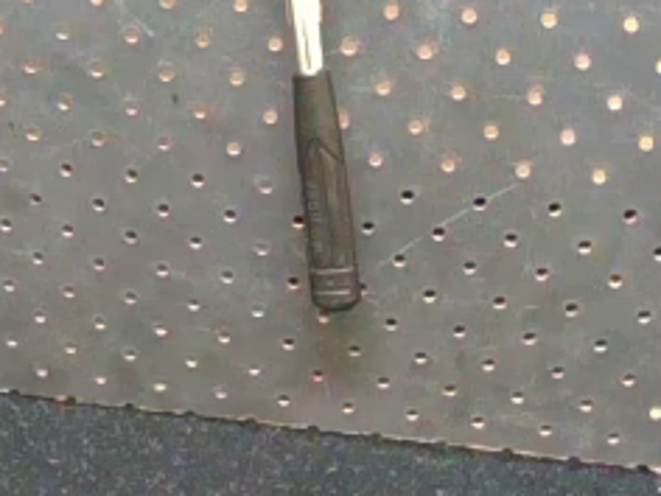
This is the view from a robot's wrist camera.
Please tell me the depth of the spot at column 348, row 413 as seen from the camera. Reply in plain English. The depth at the spot at column 348, row 413 is 37.3cm.
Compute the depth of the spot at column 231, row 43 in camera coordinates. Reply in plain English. From the viewpoint of this photo, the spot at column 231, row 43 is 32.3cm away.
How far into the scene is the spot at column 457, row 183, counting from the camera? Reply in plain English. From the lens, the spot at column 457, row 183 is about 33.7cm away.
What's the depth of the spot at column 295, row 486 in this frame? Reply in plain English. The depth at the spot at column 295, row 486 is 34.5cm.
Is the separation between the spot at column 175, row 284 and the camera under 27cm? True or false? False.
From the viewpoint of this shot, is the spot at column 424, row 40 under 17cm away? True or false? False.
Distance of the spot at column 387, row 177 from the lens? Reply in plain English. From the lens, the spot at column 387, row 177 is about 33.8cm away.
